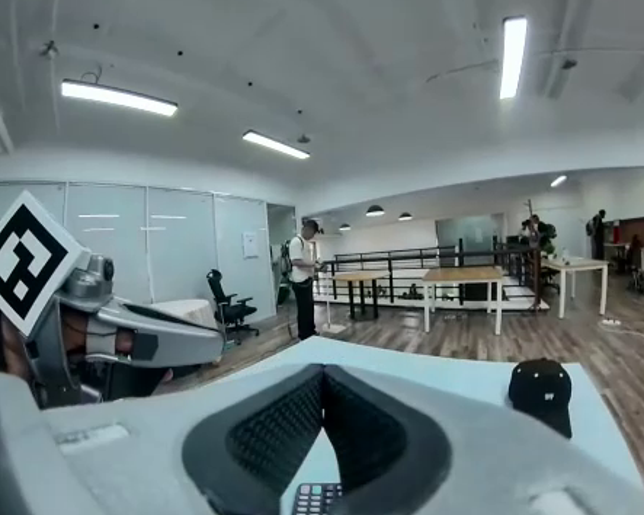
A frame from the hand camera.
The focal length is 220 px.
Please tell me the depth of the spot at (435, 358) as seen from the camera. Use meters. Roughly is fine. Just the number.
0.77
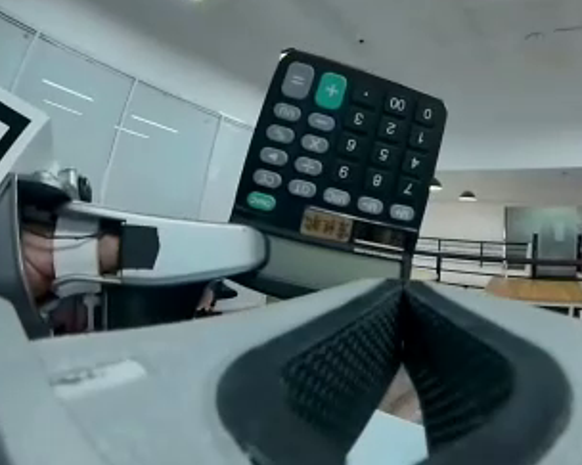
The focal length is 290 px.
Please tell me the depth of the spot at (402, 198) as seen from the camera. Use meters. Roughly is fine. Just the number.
0.17
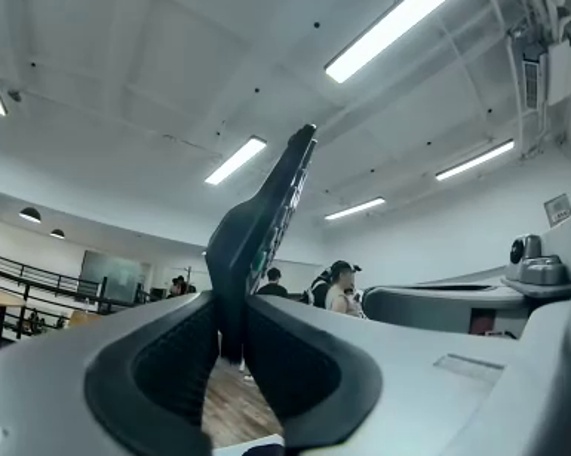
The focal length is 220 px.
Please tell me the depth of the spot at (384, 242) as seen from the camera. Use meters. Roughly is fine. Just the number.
5.16
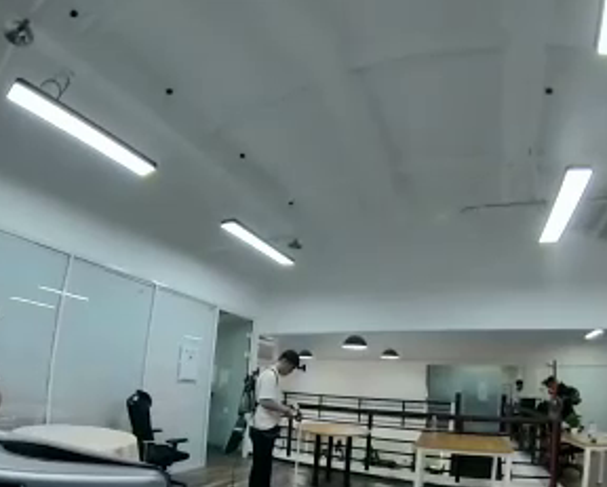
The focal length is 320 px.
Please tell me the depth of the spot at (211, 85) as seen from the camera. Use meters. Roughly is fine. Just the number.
2.86
